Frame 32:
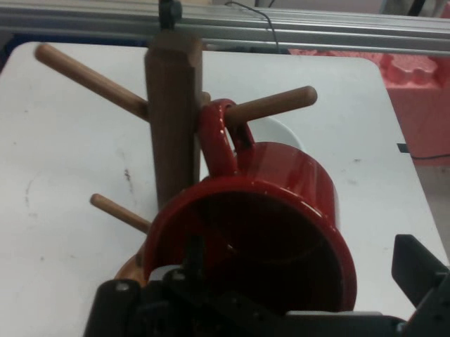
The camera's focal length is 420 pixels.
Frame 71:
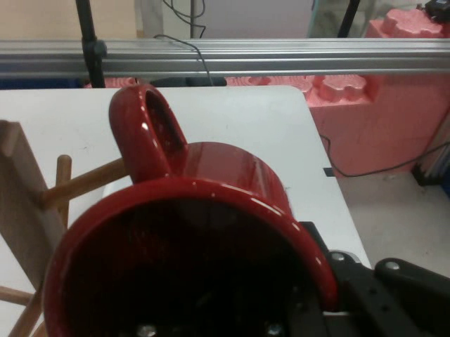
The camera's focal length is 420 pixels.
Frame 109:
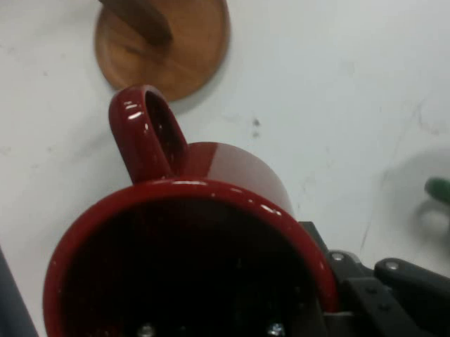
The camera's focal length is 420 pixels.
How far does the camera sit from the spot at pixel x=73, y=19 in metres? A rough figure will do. 0.49 metres.
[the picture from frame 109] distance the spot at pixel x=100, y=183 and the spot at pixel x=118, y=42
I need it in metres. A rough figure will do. 0.15 metres.
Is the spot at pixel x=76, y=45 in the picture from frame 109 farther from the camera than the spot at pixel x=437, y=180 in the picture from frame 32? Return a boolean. False
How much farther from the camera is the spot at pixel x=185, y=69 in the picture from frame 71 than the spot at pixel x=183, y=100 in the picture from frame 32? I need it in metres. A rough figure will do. 0.71 metres.
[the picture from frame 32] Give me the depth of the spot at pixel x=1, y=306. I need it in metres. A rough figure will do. 0.43 metres.
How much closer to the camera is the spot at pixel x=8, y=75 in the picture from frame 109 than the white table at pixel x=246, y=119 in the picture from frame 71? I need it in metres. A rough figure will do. 0.18 metres.
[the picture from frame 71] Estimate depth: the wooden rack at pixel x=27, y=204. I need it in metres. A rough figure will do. 0.20 metres.
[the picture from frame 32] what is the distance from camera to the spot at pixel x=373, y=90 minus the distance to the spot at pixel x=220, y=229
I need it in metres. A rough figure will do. 0.43 metres.
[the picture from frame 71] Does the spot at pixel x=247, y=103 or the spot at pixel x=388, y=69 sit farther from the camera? The spot at pixel x=388, y=69.
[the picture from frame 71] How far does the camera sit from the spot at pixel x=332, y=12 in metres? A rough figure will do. 2.29 metres.
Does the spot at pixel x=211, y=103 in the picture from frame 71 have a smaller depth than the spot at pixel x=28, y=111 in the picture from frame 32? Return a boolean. False
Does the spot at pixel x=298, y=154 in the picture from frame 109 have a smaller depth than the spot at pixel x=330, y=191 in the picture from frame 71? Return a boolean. True
